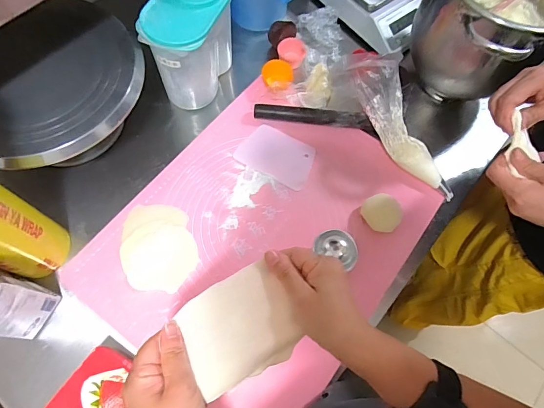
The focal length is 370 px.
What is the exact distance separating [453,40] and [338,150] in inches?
9.78

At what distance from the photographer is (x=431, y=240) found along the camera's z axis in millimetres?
587

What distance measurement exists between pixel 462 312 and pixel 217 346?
828 mm

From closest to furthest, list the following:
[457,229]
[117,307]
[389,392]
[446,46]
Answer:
[389,392] → [117,307] → [446,46] → [457,229]

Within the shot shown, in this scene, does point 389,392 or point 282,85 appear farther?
point 282,85

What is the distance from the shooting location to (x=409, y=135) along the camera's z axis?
0.63 metres

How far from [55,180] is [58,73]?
0.538ft

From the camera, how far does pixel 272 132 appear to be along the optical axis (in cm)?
64.3

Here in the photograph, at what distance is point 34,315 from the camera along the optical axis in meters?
0.47

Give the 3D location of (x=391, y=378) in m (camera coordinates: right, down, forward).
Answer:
(0.098, 0.143, 0.299)

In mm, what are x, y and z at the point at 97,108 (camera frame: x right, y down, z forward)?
(-240, -132, 503)

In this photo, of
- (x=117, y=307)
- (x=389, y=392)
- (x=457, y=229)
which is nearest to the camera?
(x=389, y=392)

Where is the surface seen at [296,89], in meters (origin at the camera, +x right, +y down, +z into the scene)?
(0.045, -0.213, 0.679)

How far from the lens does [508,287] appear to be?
2.215 feet

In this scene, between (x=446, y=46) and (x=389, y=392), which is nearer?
(x=389, y=392)

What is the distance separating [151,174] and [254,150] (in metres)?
0.18

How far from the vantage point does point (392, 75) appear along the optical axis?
0.58 meters

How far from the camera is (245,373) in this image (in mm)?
320

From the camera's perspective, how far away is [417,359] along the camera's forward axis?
0.30 m

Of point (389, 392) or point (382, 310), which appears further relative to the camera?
point (382, 310)

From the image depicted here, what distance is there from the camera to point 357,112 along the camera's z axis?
2.119 feet

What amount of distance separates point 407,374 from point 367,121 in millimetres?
449

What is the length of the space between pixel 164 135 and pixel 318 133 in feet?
0.89
